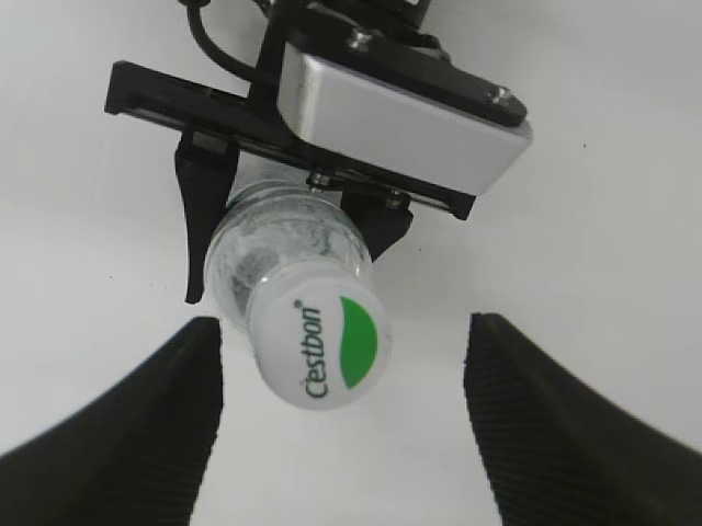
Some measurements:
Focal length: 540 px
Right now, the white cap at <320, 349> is 12 millimeters from the gripper tips.
